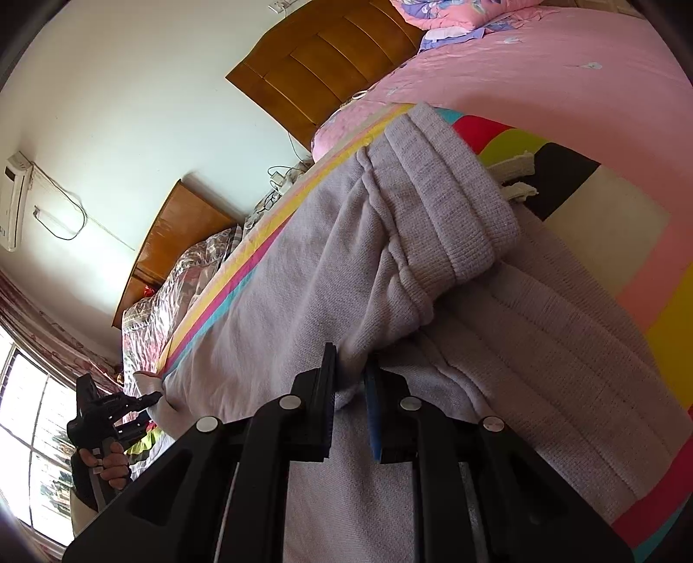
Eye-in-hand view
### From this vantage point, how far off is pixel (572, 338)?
Roughly 7.8 cm.

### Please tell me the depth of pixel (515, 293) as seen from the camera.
The camera is 10.4 cm from pixel (515, 293).

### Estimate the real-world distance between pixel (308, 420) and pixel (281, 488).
2.7 cm

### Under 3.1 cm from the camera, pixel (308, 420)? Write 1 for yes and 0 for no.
0

